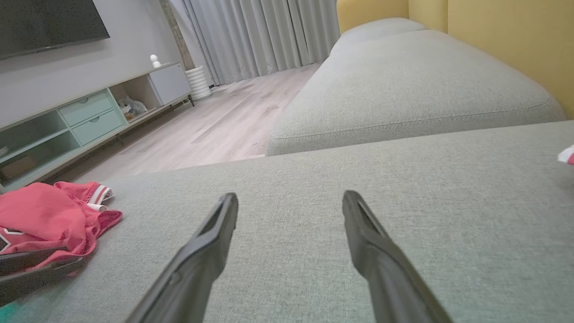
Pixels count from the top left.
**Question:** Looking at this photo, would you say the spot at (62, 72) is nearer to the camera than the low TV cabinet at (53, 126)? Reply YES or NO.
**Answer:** NO.

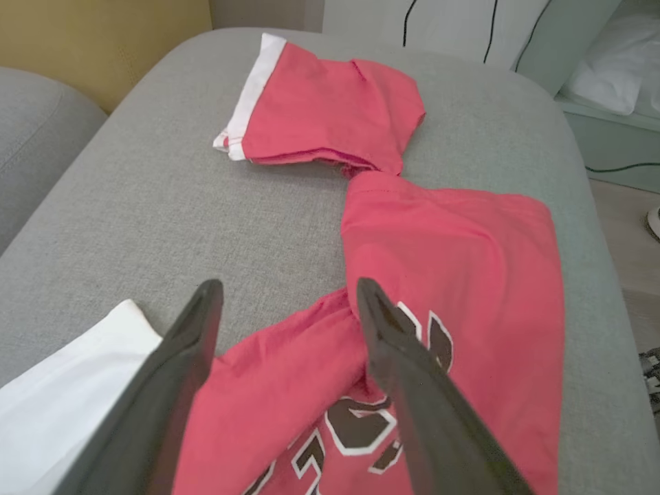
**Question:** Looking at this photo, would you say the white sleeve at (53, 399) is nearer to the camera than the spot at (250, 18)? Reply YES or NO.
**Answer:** YES.

